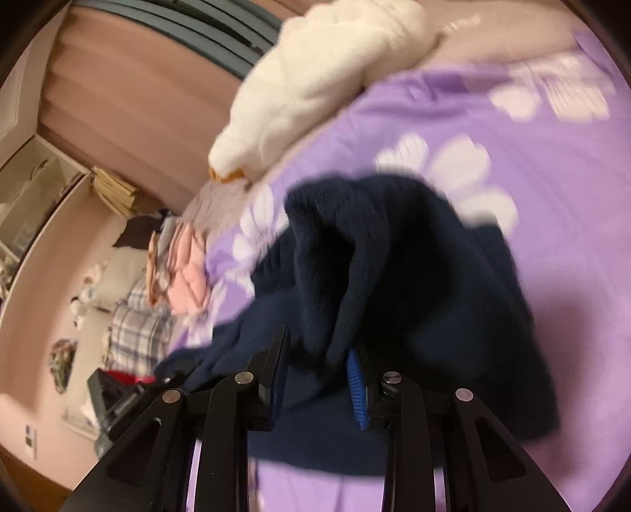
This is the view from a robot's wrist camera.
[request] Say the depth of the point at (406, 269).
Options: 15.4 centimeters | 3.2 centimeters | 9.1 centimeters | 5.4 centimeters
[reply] 15.4 centimeters
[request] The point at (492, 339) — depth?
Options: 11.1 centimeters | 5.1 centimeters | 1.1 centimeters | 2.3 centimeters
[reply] 11.1 centimeters
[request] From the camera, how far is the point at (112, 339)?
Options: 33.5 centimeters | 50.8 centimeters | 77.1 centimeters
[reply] 77.1 centimeters
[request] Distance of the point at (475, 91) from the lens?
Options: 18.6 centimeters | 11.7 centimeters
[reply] 18.6 centimeters
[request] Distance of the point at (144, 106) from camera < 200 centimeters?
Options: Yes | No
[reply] Yes
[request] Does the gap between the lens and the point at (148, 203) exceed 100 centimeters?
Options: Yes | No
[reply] Yes
